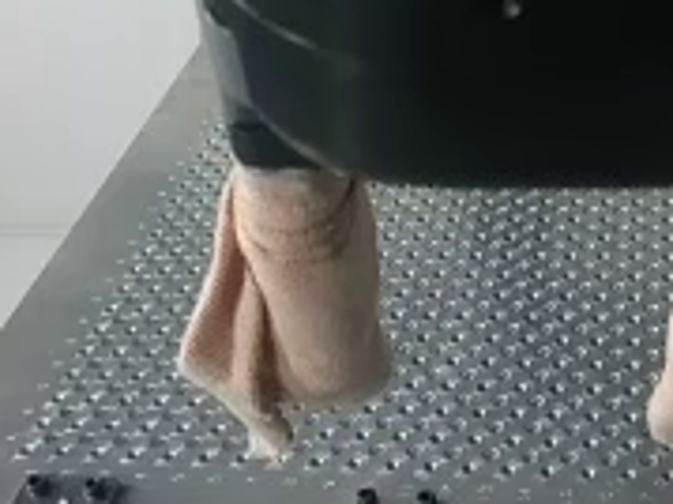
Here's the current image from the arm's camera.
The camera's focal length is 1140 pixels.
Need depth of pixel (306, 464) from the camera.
59.5 centimetres
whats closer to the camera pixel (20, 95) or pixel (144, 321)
pixel (144, 321)
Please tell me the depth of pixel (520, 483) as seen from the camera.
55.8 centimetres
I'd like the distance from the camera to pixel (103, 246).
79.0 centimetres
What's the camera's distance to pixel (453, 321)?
66.8 centimetres
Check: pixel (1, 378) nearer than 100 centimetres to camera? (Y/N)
Y
